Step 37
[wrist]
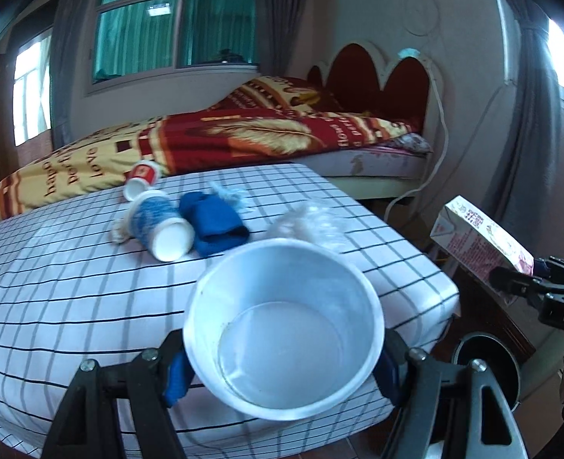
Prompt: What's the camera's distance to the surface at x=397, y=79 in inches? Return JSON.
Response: {"result_in": 36.1}

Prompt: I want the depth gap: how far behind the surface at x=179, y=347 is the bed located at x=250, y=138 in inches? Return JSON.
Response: {"result_in": 20.5}

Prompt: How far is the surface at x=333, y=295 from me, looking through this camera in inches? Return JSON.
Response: {"result_in": 4.4}

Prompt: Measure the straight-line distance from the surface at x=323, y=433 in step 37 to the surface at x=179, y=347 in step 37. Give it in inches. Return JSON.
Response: {"result_in": 14.0}

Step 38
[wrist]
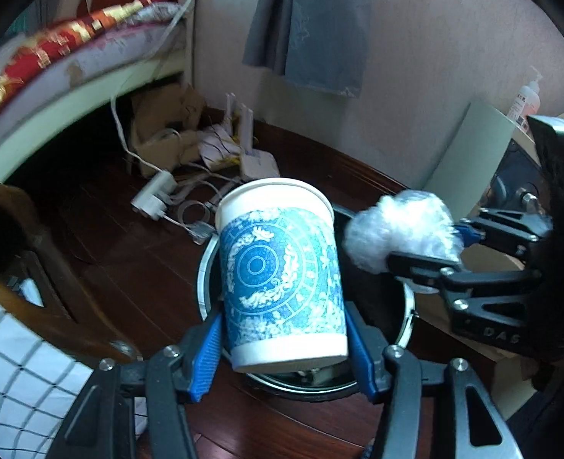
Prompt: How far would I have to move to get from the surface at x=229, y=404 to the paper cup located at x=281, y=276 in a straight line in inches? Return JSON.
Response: {"result_in": 15.2}

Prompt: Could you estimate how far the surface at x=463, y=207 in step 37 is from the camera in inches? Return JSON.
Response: {"result_in": 6.7}

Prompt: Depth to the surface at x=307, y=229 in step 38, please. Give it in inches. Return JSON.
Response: {"result_in": 4.0}

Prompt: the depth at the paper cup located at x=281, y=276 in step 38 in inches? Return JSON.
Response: {"result_in": 3.5}

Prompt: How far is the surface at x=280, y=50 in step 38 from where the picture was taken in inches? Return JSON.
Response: {"result_in": 16.8}

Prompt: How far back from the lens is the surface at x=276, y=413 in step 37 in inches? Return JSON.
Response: {"result_in": 2.4}

